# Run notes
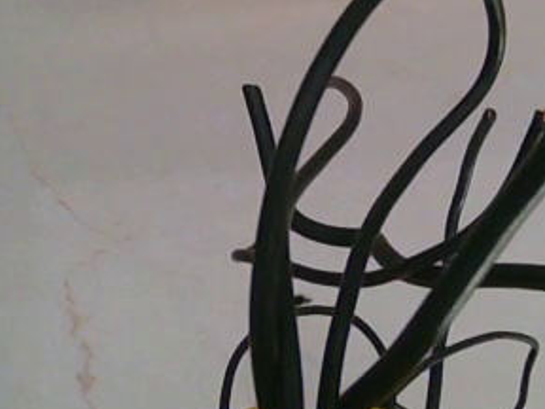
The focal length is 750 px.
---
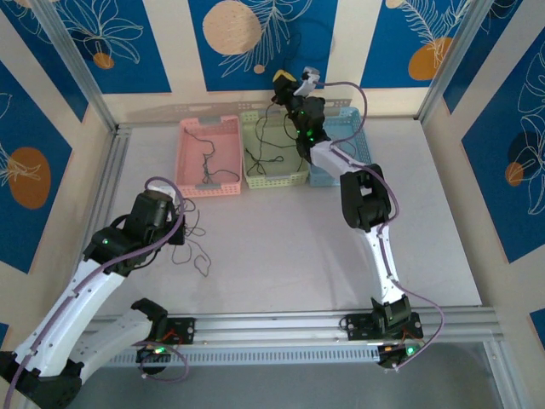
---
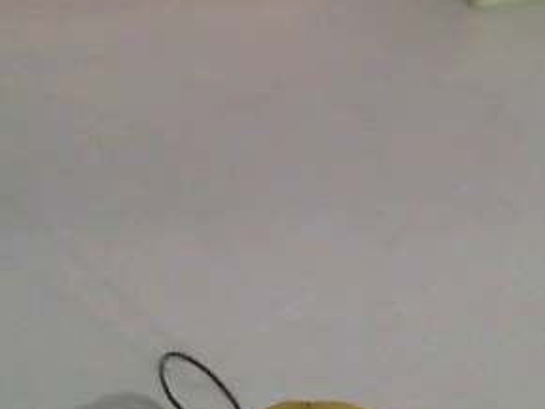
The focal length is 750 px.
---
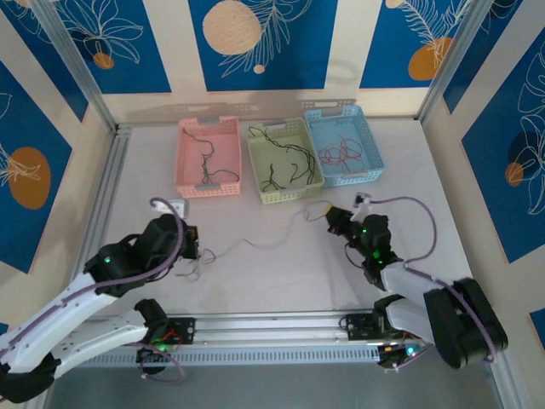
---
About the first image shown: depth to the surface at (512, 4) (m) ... 0.327
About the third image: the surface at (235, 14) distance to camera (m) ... 0.355
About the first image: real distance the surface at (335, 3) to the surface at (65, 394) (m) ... 0.200
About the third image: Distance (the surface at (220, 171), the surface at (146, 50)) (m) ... 0.067
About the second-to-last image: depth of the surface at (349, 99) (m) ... 0.350
